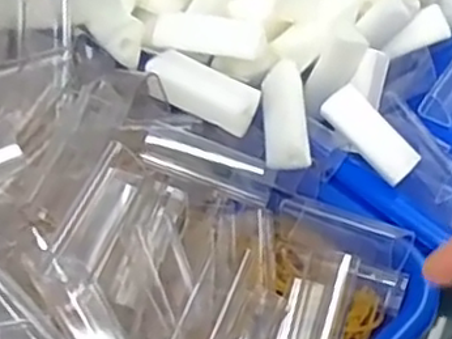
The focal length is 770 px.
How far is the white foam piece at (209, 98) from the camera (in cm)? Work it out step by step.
Opposite edges: (146, 64), (254, 116)
Real span ≈ 4.9 cm
Span in pixels = √((254 - 146)² + (116 - 64)²) = 120 px
Depth = focal length × real span / span in pixels = 770 × 4.9 / 120 = 31.4 cm
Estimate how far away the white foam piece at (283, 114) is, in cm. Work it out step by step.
Opposite edges: (282, 59), (289, 170)
Real span ≈ 4.6 cm
Span in pixels = √((289 - 282)² + (170 - 59)²) = 111 px
Depth = focal length × real span / span in pixels = 770 × 4.6 / 111 = 31.9 cm
